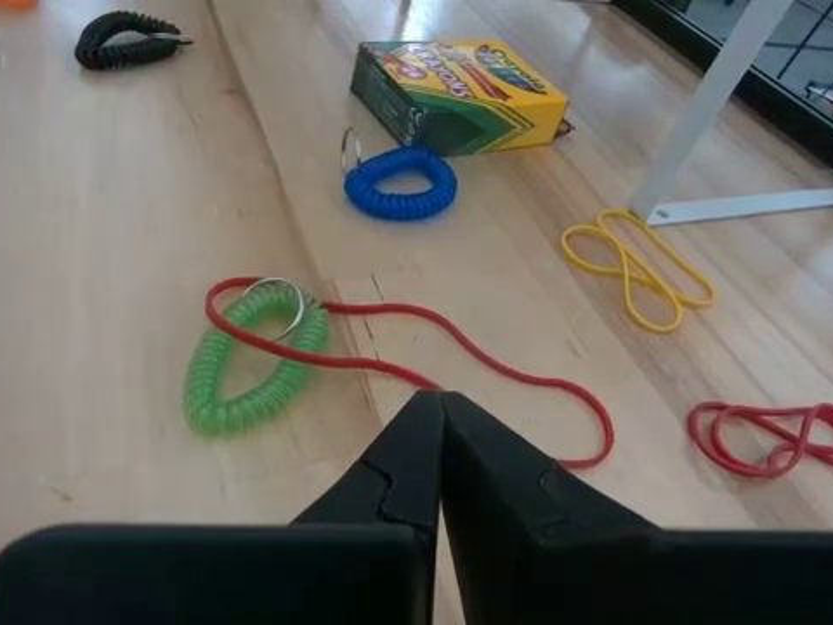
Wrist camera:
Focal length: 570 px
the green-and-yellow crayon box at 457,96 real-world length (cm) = 11.1
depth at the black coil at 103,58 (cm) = 27.7
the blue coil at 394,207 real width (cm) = 5.3
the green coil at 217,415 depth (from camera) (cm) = 16.8
